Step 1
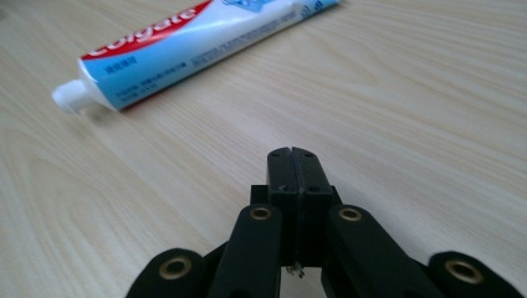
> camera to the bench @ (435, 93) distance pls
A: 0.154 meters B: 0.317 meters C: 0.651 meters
A
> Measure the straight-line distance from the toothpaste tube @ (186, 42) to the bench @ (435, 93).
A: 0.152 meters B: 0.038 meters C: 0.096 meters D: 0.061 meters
A
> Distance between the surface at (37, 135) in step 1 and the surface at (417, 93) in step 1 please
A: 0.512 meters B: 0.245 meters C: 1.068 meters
B
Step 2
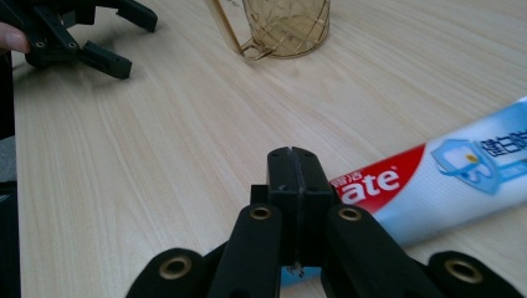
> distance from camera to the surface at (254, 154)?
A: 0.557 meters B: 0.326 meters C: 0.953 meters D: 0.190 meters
D
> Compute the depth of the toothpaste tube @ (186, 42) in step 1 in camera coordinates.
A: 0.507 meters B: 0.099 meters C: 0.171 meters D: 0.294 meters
C
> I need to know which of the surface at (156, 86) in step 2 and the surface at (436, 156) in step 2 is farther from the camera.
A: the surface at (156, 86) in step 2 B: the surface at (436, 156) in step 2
A
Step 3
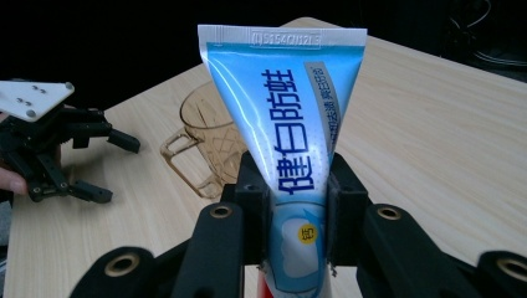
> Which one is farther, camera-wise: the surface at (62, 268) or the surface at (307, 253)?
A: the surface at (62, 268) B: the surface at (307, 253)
A
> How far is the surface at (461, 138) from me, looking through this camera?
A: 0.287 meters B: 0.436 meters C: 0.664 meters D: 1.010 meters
A
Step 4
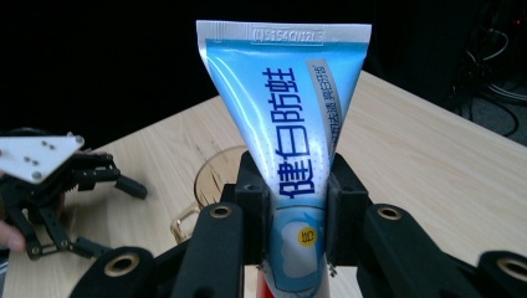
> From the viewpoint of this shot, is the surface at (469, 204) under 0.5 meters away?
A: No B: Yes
B
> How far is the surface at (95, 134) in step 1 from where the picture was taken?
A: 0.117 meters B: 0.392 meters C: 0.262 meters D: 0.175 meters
D
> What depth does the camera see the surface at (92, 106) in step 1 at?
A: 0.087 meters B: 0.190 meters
B
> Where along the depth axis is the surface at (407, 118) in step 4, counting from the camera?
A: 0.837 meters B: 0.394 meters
B
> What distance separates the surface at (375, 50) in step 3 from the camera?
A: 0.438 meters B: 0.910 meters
A
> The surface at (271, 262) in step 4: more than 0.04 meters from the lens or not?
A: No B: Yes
B
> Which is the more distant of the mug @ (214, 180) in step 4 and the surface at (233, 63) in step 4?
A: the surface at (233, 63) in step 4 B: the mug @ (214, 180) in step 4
B
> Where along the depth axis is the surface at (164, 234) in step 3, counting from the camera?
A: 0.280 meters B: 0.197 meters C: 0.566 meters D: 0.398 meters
A
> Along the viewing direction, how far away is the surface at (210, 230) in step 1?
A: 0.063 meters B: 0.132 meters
B
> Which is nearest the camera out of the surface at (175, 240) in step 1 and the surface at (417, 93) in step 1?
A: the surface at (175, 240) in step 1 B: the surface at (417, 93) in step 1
A
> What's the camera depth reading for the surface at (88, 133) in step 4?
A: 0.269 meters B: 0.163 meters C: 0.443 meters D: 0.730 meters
D
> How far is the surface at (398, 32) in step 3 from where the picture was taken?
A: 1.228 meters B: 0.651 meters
A
